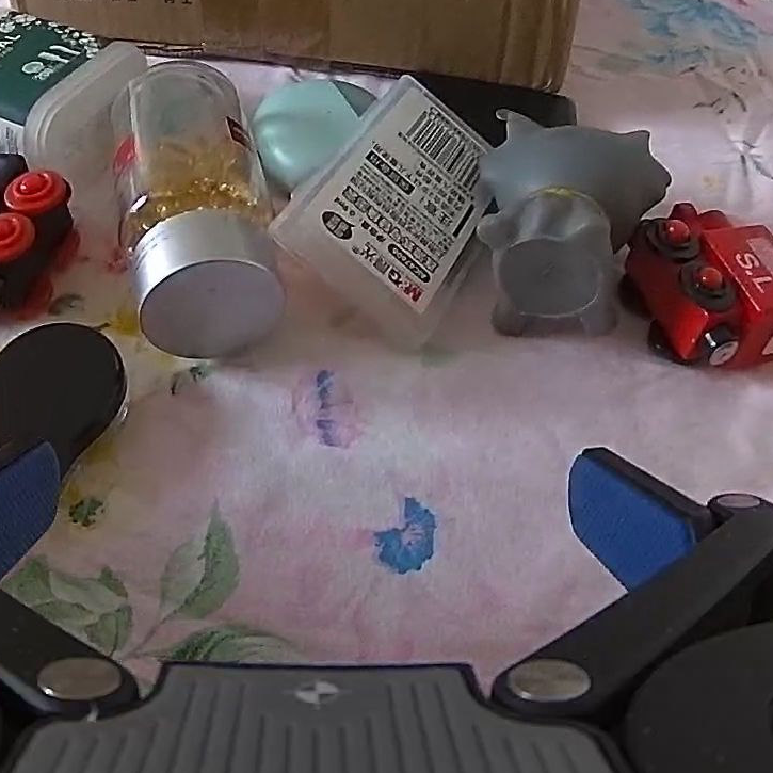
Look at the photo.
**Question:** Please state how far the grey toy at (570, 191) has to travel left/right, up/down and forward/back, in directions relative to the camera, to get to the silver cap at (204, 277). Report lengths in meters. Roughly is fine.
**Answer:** left: 0.10 m, then down: 0.02 m, then back: 0.02 m

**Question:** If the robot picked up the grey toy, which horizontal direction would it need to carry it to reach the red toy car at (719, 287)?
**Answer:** right

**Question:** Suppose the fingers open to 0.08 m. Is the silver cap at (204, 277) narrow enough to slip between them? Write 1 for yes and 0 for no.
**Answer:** 1

